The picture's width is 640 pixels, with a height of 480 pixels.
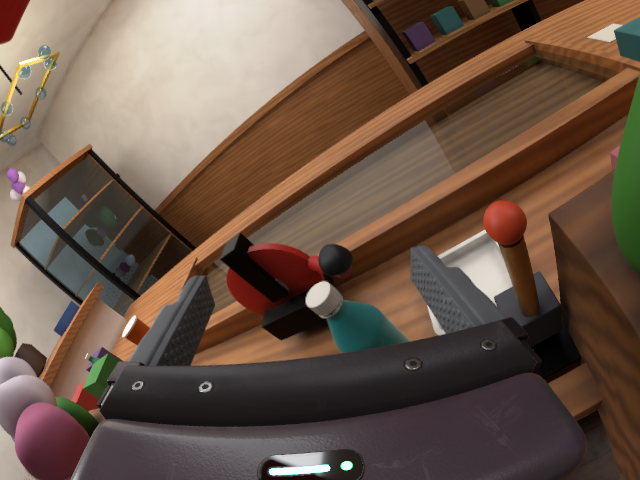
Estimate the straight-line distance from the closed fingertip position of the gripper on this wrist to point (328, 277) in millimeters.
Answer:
471

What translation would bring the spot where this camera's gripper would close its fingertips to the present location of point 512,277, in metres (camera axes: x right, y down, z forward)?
(0.165, 0.011, 0.056)

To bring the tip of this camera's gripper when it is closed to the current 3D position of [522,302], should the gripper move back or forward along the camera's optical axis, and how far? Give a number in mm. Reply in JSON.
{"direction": "forward", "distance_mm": 72}

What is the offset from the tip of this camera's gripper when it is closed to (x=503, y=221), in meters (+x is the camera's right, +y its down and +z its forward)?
(0.128, -0.033, 0.017)

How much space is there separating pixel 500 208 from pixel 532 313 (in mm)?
136

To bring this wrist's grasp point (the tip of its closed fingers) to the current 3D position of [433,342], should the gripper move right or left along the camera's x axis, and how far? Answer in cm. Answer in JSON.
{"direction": "right", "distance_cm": 3.5}

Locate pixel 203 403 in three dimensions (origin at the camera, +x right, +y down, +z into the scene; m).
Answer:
(-0.027, 0.038, 0.061)

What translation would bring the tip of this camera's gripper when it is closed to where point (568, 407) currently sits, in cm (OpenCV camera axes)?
(25.8, 15.0, 4.4)

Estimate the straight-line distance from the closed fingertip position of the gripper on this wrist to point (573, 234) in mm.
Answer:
190

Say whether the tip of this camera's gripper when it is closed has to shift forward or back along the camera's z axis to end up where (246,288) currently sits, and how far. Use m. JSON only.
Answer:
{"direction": "forward", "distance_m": 0.415}

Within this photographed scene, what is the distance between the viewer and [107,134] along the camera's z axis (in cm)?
348.8

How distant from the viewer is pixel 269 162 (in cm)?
376.1

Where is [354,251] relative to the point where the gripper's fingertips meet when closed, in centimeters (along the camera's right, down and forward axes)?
(7.4, 0.2, 44.8)

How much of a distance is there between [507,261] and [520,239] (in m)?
0.024

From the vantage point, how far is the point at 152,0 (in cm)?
246.2

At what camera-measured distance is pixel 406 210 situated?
57.7 centimetres

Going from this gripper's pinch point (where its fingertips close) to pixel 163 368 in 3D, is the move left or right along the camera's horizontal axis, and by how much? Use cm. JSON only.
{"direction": "left", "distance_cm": 3.8}

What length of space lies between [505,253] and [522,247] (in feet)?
0.047

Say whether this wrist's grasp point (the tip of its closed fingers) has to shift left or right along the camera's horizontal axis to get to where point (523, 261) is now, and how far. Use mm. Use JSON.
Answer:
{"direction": "right", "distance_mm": 162}

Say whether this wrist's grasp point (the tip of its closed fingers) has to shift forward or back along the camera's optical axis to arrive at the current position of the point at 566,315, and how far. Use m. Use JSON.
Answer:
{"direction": "forward", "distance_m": 0.090}
